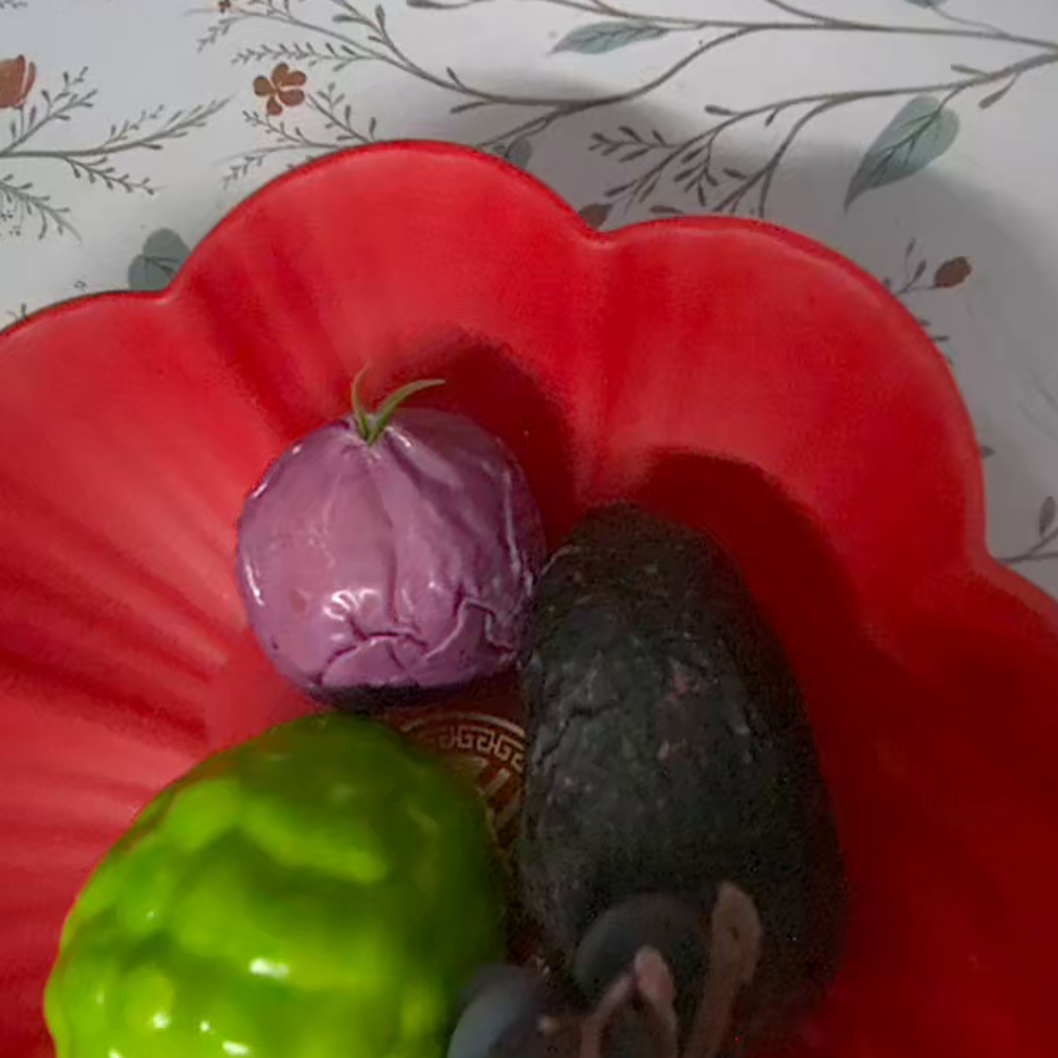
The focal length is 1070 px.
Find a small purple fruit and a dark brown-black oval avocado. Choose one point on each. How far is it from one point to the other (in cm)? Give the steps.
Small purple fruit: pixel (391, 532), depth: about 18.6 cm
Dark brown-black oval avocado: pixel (676, 796), depth: about 16.7 cm
Offset across the image: about 6.2 cm
Depth offset = 18.6 - 16.7 = 1.9 cm
Distance = sqrt(offset across the image^2 + depth offset^2) = sqrt(6.2^2 + 1.9^2) = 6.5 cm
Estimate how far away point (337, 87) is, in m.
0.276
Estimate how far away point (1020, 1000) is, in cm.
16.9
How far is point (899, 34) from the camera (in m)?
0.253
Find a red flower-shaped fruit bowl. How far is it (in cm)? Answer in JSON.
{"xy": [696, 367], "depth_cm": 20.6}
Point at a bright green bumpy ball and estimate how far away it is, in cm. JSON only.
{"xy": [285, 921], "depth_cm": 16.0}
